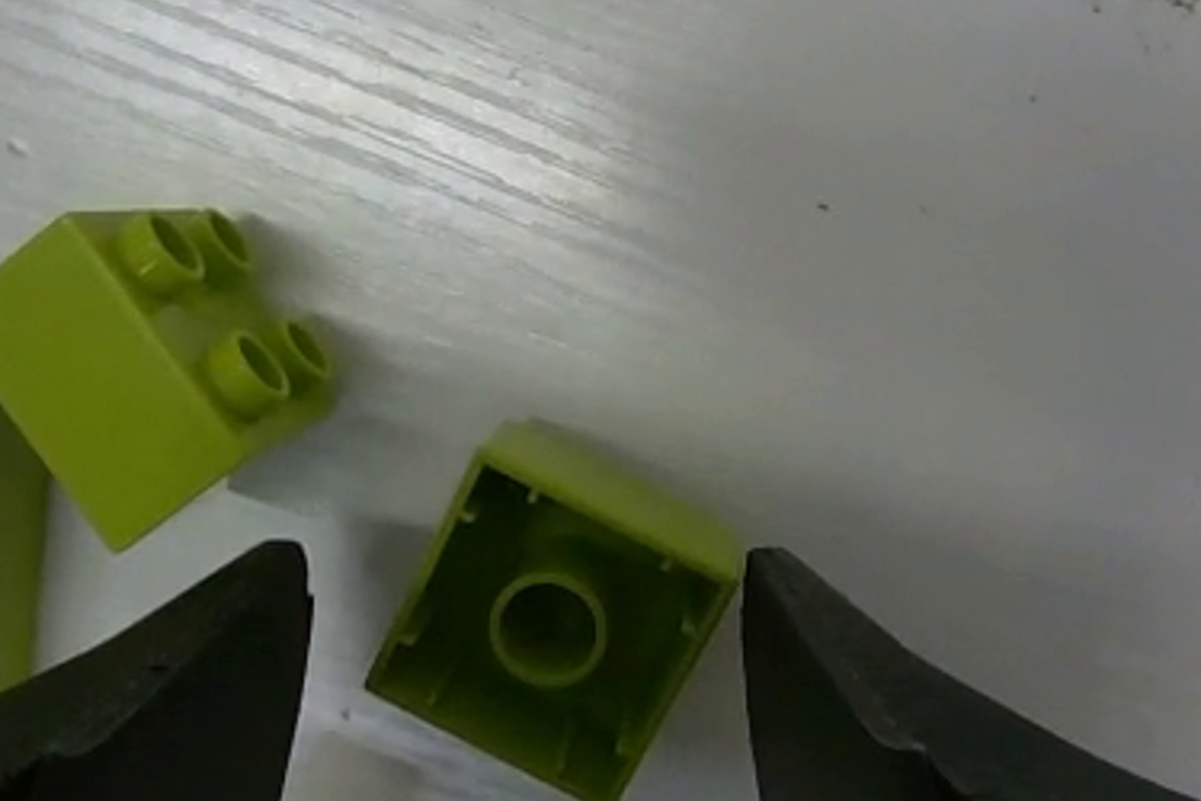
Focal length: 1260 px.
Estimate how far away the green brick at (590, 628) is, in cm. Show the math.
Physical size ≈ 3.1 cm
Opposite edges: (432, 546), (685, 677)
Apparent size = sqrt((685 - 432)^2 + (677 - 546)^2) = 285 px
Depth = focal length * physical size / apparent size = 1260 * 3.1 / 285 = 13.7 cm
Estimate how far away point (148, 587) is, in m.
0.167
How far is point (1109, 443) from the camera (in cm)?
14.8
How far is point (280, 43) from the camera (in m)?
0.153
